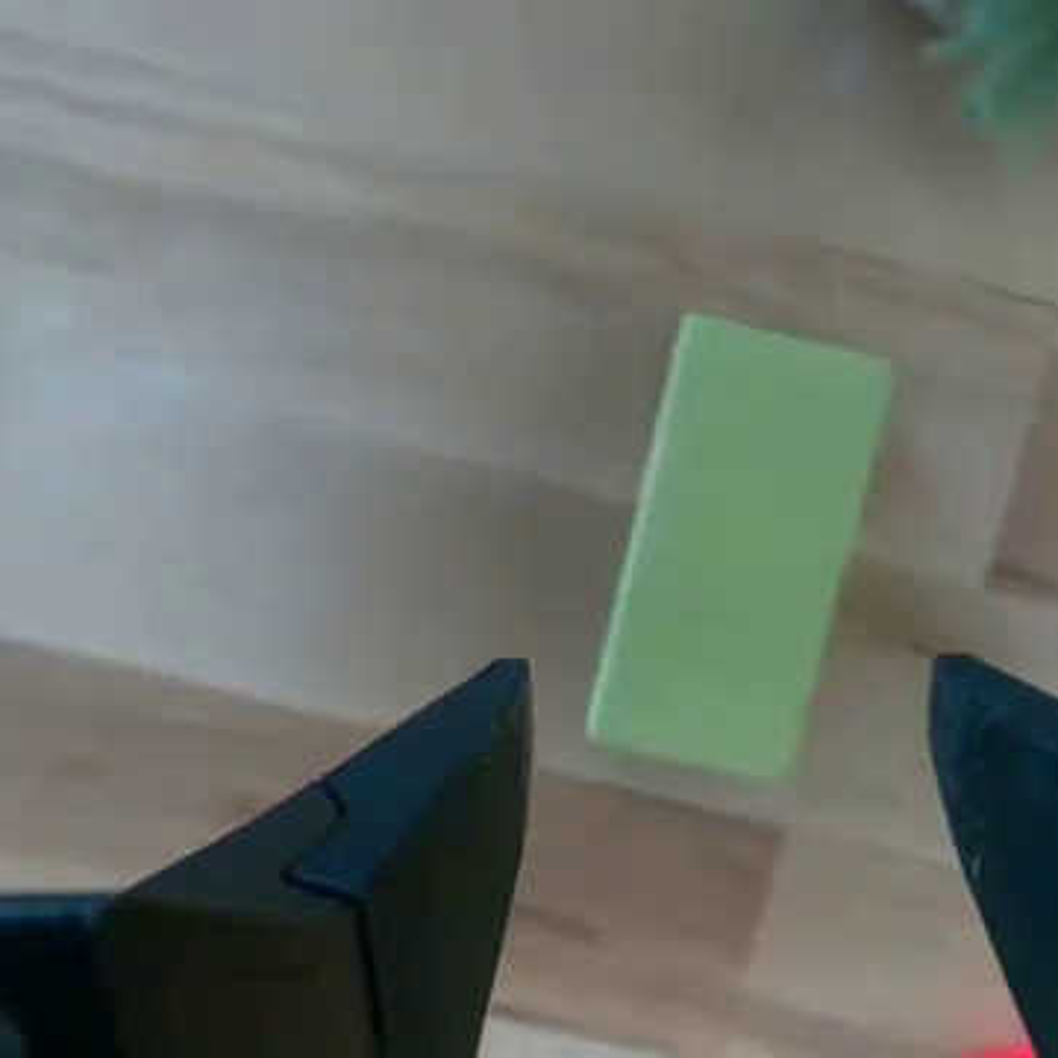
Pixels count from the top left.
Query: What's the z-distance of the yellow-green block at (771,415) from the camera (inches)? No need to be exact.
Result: Around 5 in
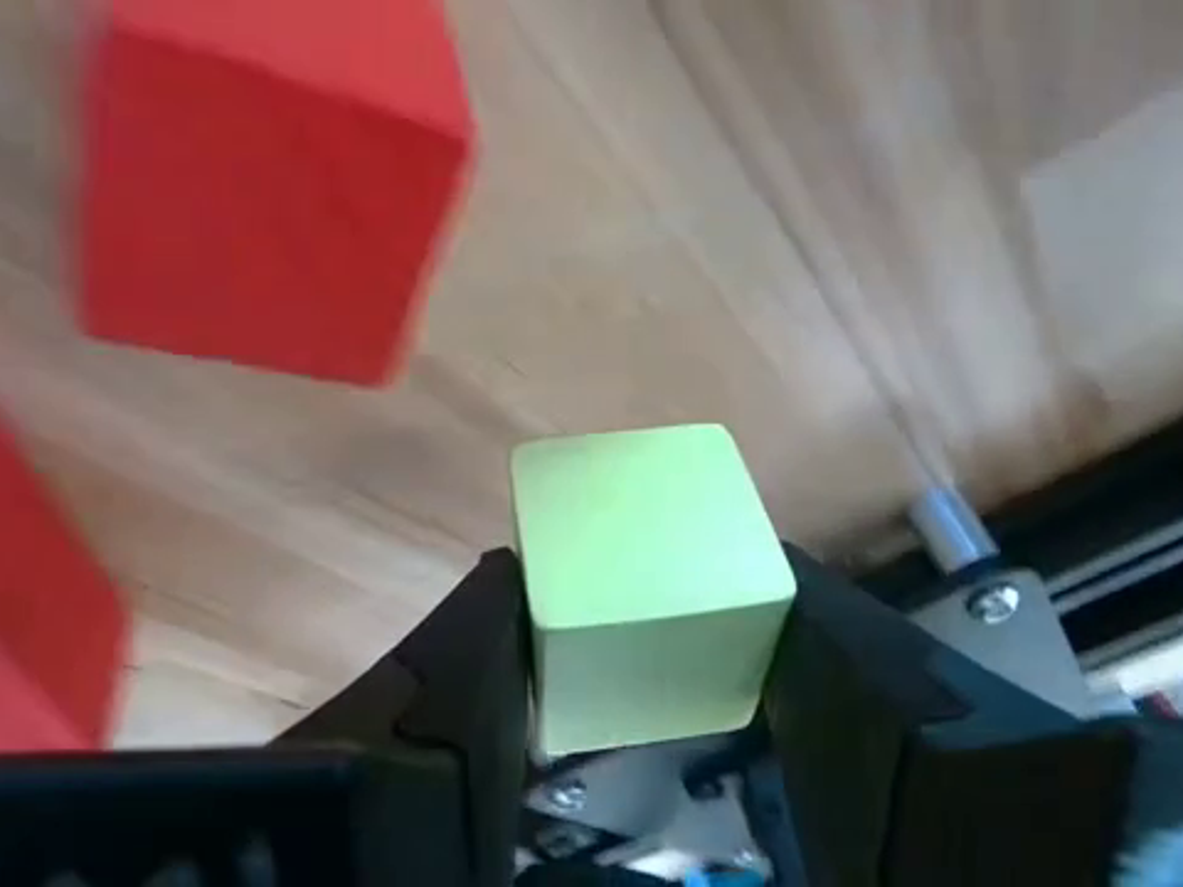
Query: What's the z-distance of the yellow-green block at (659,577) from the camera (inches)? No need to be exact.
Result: Around 3 in
